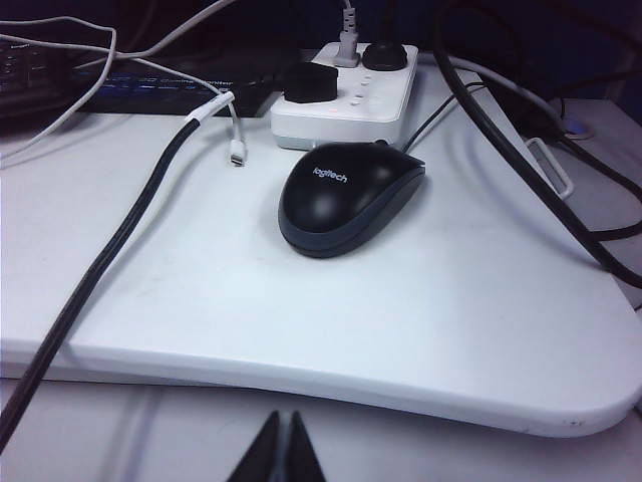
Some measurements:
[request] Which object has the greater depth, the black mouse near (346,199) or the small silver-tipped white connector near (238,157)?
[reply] Depth comparison of the black mouse near (346,199) and the small silver-tipped white connector near (238,157): the farther is the small silver-tipped white connector.
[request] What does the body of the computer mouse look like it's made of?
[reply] Plastic
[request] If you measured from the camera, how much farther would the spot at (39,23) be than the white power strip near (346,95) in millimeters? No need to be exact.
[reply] The spot at (39,23) is farther from the camera than the white power strip near (346,95) by 180 millimeters.
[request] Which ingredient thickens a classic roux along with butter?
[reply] Flour
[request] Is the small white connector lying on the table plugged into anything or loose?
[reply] Loose, not plugged in
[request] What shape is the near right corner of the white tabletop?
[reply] It is smoothly rounded rather than sharp.
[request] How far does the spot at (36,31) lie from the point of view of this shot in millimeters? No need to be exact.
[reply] By my estimate, the spot at (36,31) is 514 millimeters from the camera.
